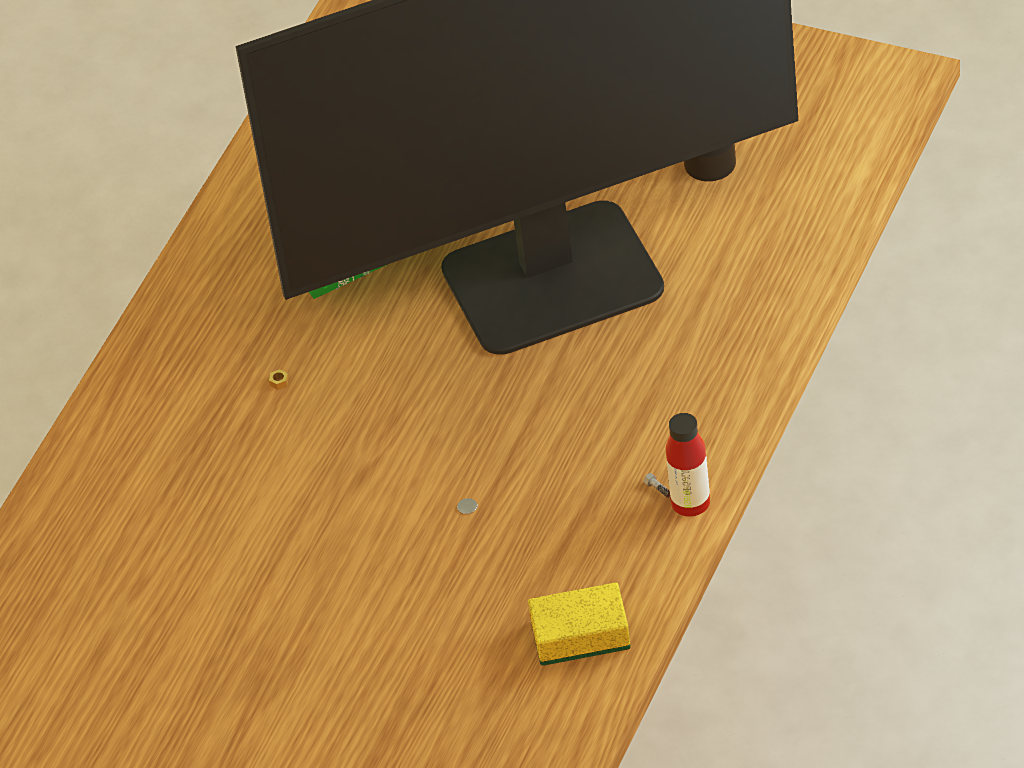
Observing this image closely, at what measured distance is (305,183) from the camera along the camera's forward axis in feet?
15.961

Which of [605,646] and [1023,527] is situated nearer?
[605,646]

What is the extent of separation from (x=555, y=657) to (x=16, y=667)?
22.68 inches

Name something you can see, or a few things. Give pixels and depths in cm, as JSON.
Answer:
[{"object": "bolt", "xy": [656, 484], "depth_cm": 489.2}, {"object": "nut", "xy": [278, 375], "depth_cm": 505.6}]

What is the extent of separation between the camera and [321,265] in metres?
4.960

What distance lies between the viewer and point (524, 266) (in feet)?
16.755

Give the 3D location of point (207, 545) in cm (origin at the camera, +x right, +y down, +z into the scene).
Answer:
(-32.9, 17.5, 490.6)

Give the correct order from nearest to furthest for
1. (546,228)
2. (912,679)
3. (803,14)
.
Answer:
(546,228) → (912,679) → (803,14)

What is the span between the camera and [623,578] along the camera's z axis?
15.817 ft

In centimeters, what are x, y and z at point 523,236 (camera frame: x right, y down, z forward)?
(1.3, -16.4, 506.4)

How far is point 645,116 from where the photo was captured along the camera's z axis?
16.371 feet

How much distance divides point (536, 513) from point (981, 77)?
5.176ft

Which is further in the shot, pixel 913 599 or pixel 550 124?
pixel 913 599

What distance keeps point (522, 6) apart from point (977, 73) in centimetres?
156.5

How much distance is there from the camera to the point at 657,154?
503.9 cm

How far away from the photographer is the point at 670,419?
4795mm

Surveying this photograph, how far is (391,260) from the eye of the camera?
16.394 feet

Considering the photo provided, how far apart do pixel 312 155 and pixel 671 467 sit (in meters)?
0.507
